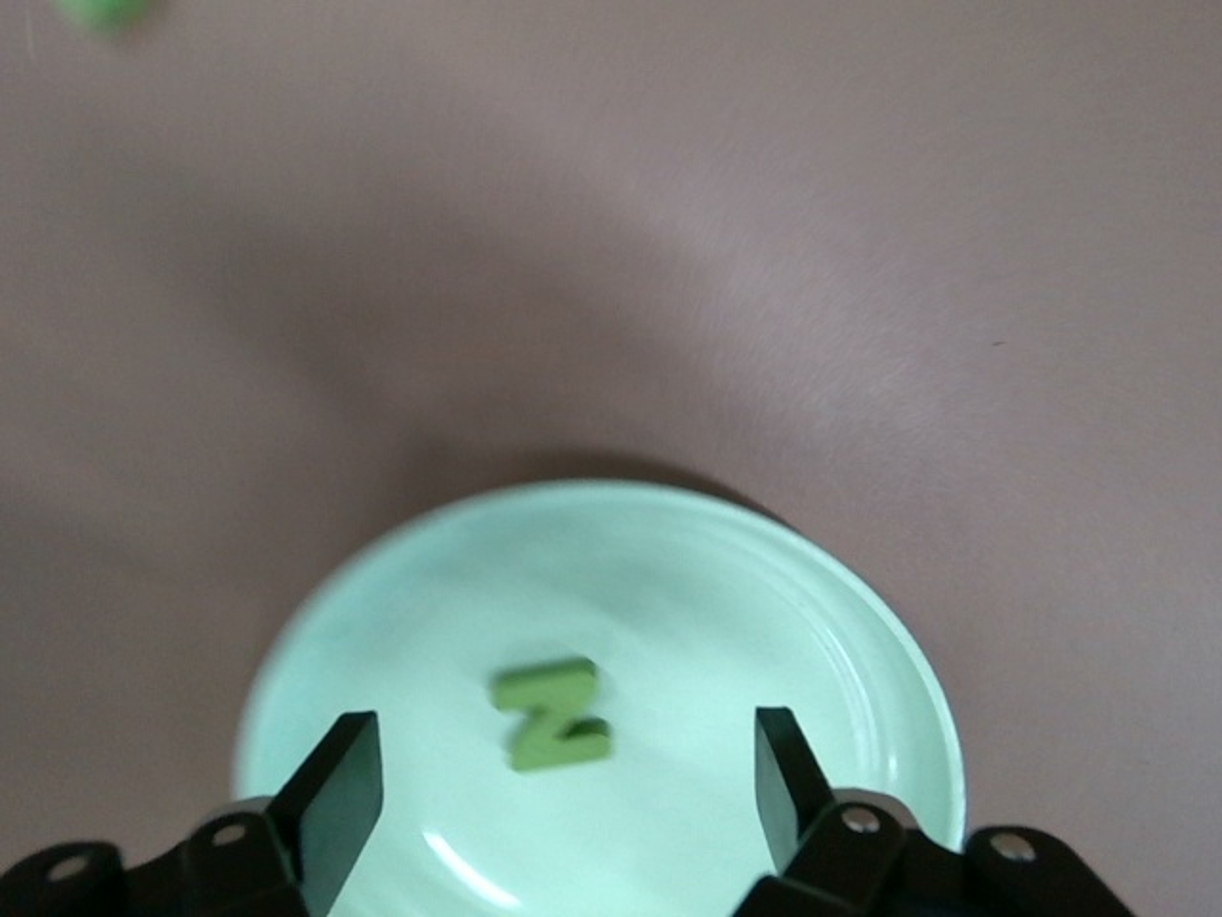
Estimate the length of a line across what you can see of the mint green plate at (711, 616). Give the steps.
Real span ≈ 18.0 cm
Edges: (251, 699), (944, 699)
Apparent span = 944 − 251 = 693 px
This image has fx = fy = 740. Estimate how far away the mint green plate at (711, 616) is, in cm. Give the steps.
Depth = focal length × real span / apparent span = 740 × 18.0 / 693 = 19.2 cm
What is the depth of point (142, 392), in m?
0.199
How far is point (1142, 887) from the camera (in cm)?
23.1
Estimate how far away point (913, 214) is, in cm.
18.7
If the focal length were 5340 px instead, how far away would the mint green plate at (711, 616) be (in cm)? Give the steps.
Depth = focal length × real span / apparent span = 5340 × 18.0 / 693 = 138.7 cm
